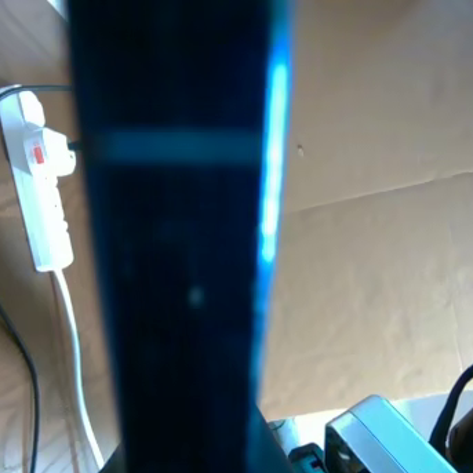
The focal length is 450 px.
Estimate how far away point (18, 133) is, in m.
0.470
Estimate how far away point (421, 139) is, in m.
0.806
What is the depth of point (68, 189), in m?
0.632
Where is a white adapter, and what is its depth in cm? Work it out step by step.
Location: (36, 145)
Opposite edges: (26, 92), (67, 265)
Apparent size = sqrt((67 - 26)**2 + (265 - 92)**2) = 178 px
Physical size ~ 19.6 cm
Distance from the camera = focal length * physical size / apparent size = 450 * 19.6 / 178 = 49.6 cm
